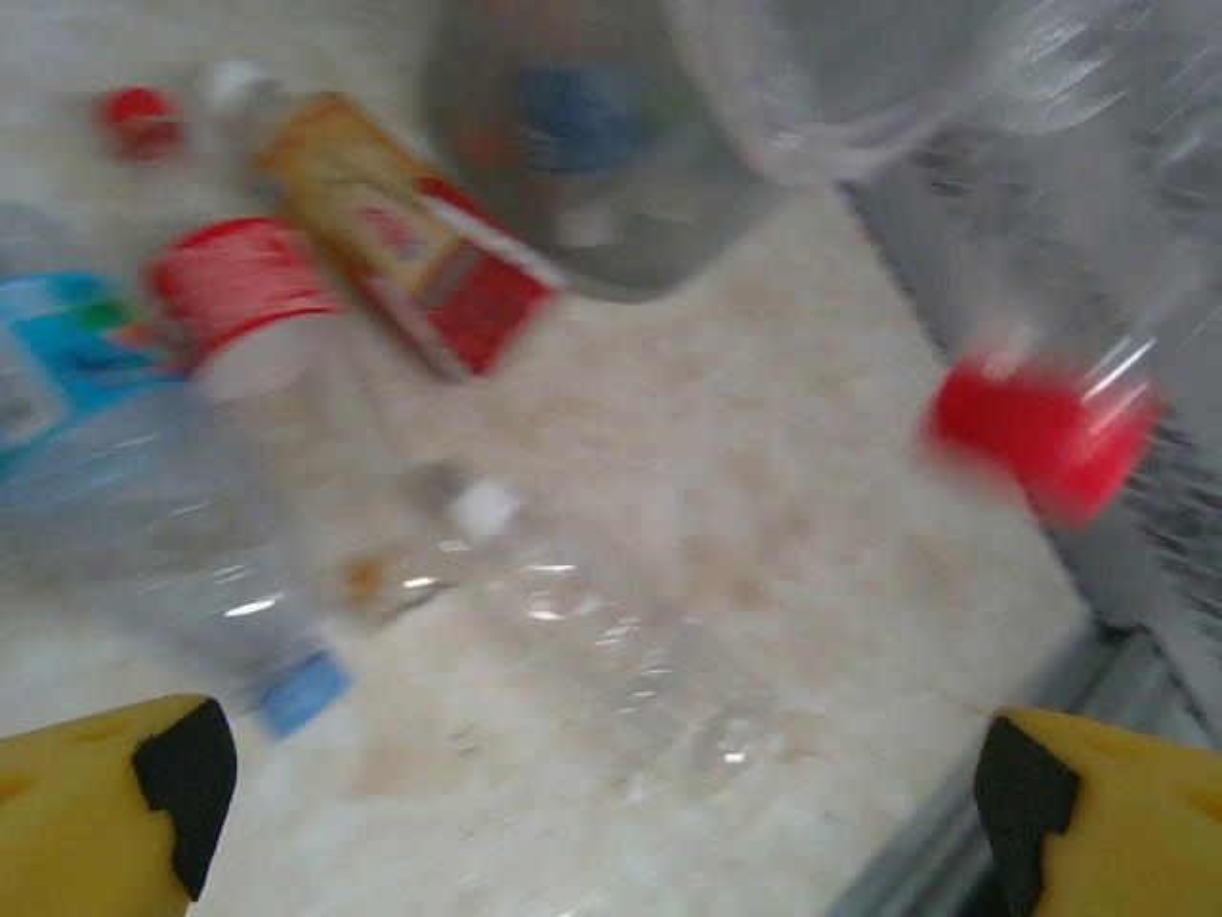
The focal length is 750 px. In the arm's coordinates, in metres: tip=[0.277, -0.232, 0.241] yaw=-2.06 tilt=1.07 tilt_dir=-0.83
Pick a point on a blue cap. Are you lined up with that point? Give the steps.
Blue cap: at (319, 679)
Going straight down, the gripper lands at: (264, 831)
Error right in the picture ≈ 0.000 m
Error up in the picture ≈ 0.044 m
Picture right, in the arm's axes = (cos(yaw), sin(yaw)) = (cos(-2.06), sin(-2.06)) = (-0.470, -0.883)
Picture up, in the arm's axes = (-sin(yaw), cos(yaw)) = (0.883, -0.470)
Move = error right * picture right + error up * picture up = 0.000 * (-0.470, -0.883) + 0.044 * (0.883, -0.470) = (0.039, -0.021) m
Target = tip + move = (0.277, -0.232) + (0.039, -0.021) = (0.316, -0.253) m
Distance to move = sqrt(0.039^2 + (-0.021)^2) = 0.044 m
Lined up (within 0.02 m)? 0.044 >= 0.02, so no
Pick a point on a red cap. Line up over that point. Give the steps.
Red cap: at (138, 115)
Going straight down, the gripper lands at: (264, 831)
Error right in the picture ≈ -0.114 m
Error up in the picture ≈ 0.259 m
Picture right, in the arm's axes = (cos(yaw), sin(yaw)) = (cos(-2.06), sin(-2.06)) = (-0.470, -0.883)
Picture up, in the arm's axes = (-sin(yaw), cos(yaw)) = (0.883, -0.470)
Move = error right * picture right + error up * picture up = -0.114 * (-0.470, -0.883) + 0.259 * (0.883, -0.470) = (0.282, -0.021) m
Target = tip + move = (0.277, -0.232) + (0.282, -0.021) = (0.559, -0.253) m
Distance to move = sqrt(0.282^2 + (-0.021)^2) = 0.283 m
Lined up before moving (within 0.02 m)? 0.283 >= 0.02, so no
